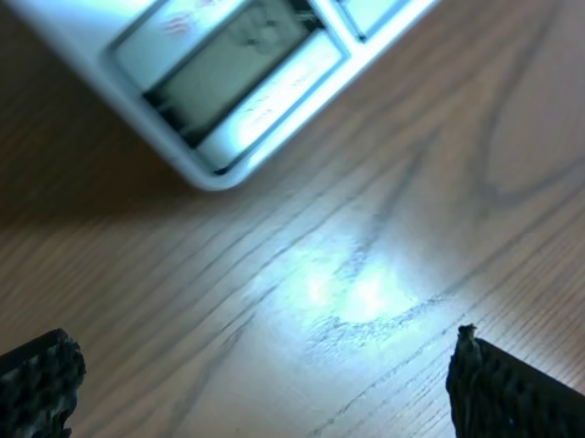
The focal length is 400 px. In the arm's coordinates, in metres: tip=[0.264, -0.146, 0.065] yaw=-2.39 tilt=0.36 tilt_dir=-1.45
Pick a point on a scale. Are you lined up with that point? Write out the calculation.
Scale: at (216, 72)
Spot straight below the gripper: (227, 267)
Gap right in the image ~ -0.005 m
Gap up in the image ~ 0.076 m
Image right, in the arm's axes = (cos(yaw), sin(yaw)) = (cos(-2.39), sin(-2.39)) = (-0.731, -0.683)
Image up, in the arm's axes = (-sin(yaw), cos(yaw)) = (0.683, -0.731)
Move = gap right * image right + gap up * image up = -0.005 * (-0.731, -0.683) + 0.076 * (0.683, -0.731) = (0.056, -0.052) m
New position = tip + move = (0.264, -0.146) + (0.056, -0.052) = (0.320, -0.198) m
Distance to move = sqrt(0.056**2 + (-0.052)**2) = 0.076 m
Lined up (within 0.02 m)? 0.076 >= 0.02, so no
